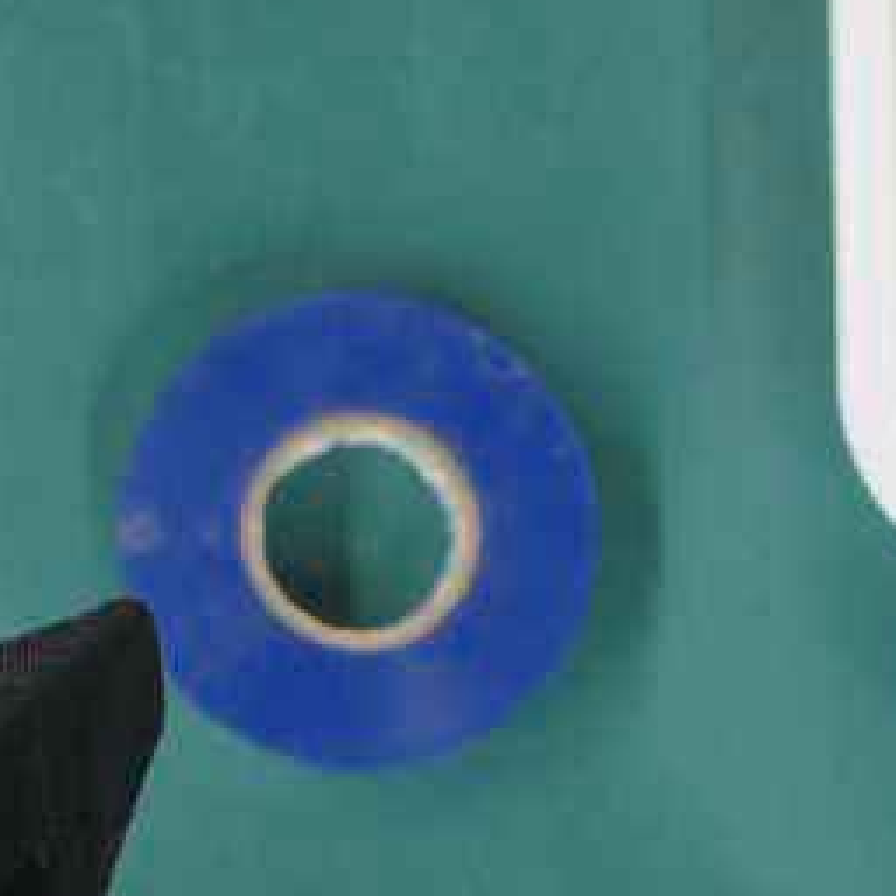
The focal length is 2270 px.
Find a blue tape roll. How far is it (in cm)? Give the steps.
Pixel: (358, 365)
Opposite edges: (263, 320), (463, 740)
Span in pixels = √((463 - 263)² + (740 - 320)²) = 465 px
Actual span ≈ 7.3 cm
Depth = focal length · actual span / span in pixels = 2270 · 7.3 / 465 = 35.6 cm
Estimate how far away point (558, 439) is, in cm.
36.0
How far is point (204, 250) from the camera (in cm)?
36.7
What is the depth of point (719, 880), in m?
0.374
